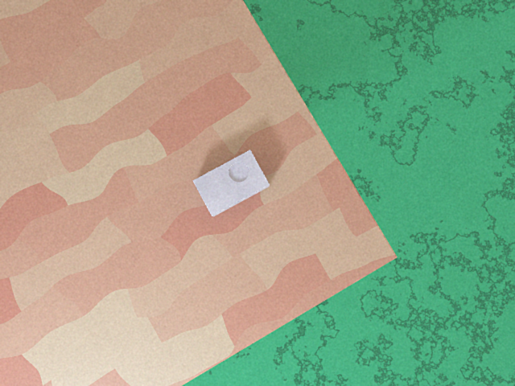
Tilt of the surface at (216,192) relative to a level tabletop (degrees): 0°
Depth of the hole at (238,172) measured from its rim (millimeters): 3mm
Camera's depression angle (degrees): 85°
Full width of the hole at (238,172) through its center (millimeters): 28mm
